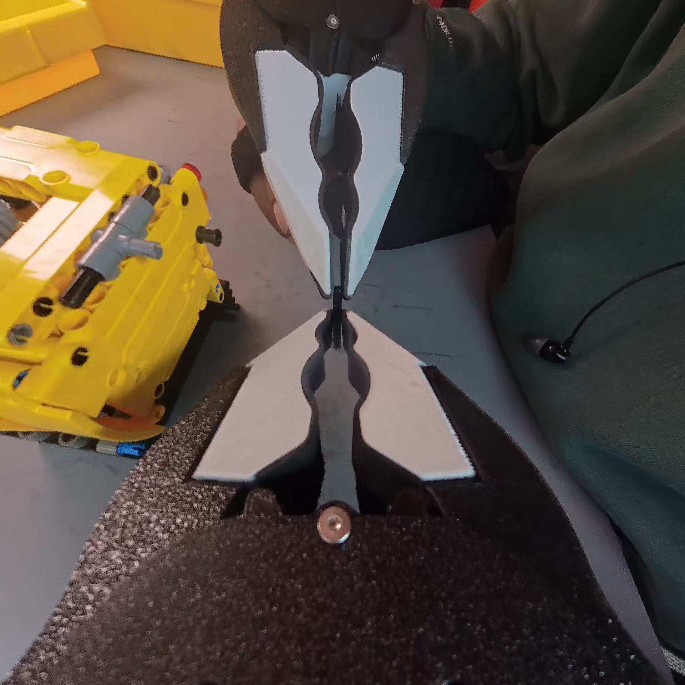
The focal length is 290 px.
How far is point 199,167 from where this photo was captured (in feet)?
0.823

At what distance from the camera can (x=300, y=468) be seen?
0.228 feet

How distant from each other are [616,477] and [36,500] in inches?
10.98

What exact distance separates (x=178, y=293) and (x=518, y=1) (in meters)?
0.362

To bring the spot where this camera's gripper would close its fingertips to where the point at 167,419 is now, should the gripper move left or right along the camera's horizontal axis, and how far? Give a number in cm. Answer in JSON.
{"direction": "left", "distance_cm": 9.5}

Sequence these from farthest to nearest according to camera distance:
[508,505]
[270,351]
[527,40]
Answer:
[527,40], [270,351], [508,505]

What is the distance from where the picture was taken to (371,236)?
13.0 cm

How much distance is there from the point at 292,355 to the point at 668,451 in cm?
16.6

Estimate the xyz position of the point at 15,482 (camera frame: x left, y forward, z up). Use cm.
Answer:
(15.4, 13.5, -6.6)

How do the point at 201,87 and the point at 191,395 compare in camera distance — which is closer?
the point at 191,395

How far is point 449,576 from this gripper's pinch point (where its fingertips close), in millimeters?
120

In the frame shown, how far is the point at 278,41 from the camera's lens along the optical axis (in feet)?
0.384

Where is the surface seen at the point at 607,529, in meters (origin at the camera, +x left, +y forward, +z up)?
(-0.148, 0.160, -0.104)

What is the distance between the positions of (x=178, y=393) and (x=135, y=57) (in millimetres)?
399

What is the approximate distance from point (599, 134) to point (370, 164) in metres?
0.142

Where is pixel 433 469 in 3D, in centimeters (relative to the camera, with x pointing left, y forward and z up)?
(-2.1, 6.6, -2.9)

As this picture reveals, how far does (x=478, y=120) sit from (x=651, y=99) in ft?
0.534

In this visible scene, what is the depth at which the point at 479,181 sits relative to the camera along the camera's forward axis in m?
0.261

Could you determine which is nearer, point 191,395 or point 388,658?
point 388,658

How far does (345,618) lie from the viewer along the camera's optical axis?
42 mm

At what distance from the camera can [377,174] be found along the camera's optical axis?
0.412 feet

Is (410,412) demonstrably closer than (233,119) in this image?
Yes

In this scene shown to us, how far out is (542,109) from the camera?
262 mm

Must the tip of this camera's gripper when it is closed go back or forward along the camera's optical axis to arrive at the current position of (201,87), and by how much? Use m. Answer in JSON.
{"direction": "forward", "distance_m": 0.154}

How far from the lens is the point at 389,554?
4.8 centimetres

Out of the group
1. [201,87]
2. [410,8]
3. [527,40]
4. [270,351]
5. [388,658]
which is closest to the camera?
[388,658]

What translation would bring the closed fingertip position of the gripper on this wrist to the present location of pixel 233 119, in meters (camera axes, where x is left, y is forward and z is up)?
(0.110, 0.136, 0.210)
